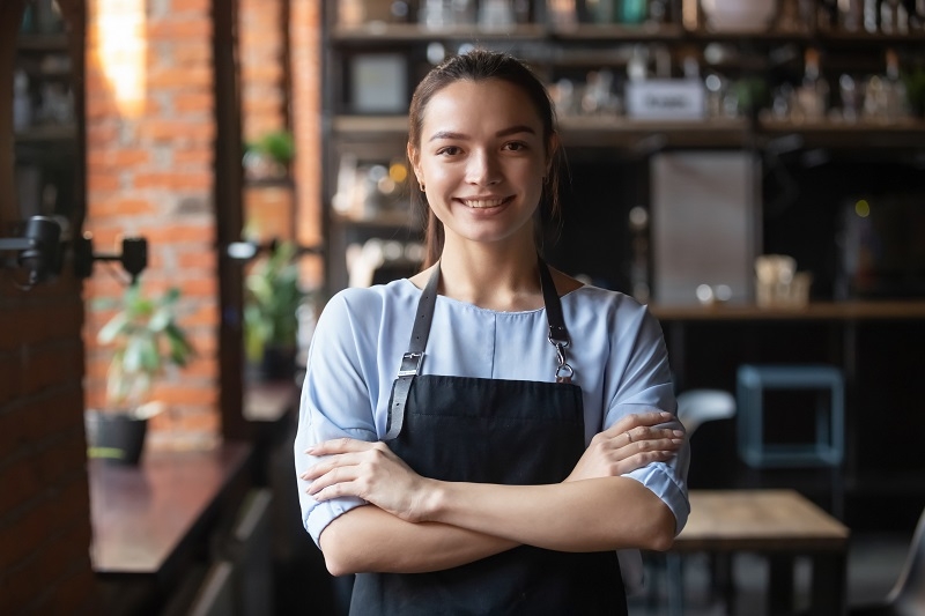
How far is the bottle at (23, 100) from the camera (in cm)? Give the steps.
Opposite edges: (21, 69), (21, 131)
Actual size ≈ 9.3 cm
Size in pixels = 131 - 69 = 62 px
Focal length ≈ 1100 px
Distance = focal length × actual size / size in pixels = 1100 × 9.3 / 62 = 165.0 cm
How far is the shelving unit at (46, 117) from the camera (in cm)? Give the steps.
Opposite edges: (48, 33), (48, 216)
Actual size ≈ 29.4 cm
Size in pixels = 216 - 33 = 183 px
Distance = focal length × actual size / size in pixels = 1100 × 29.4 / 183 = 176.7 cm
